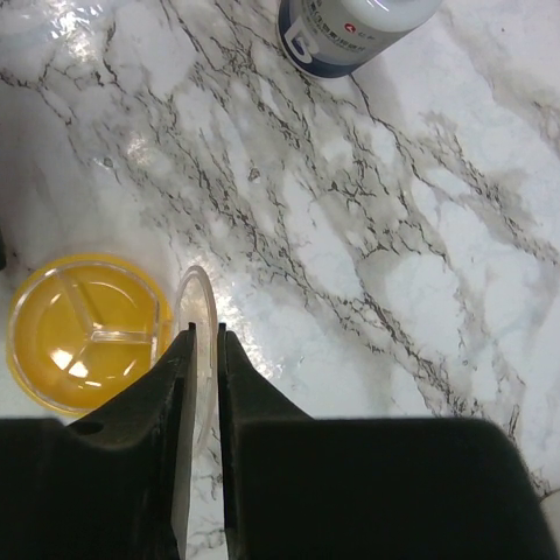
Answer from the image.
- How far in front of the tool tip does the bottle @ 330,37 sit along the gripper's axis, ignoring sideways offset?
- Roughly 11.5 centimeters ahead of the tips.
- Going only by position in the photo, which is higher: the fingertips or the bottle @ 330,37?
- In the photo, the bottle @ 330,37 appears higher than the fingertips.
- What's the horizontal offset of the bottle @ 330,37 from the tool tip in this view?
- Roughly 5.0 centimeters to the right for the bottle @ 330,37.
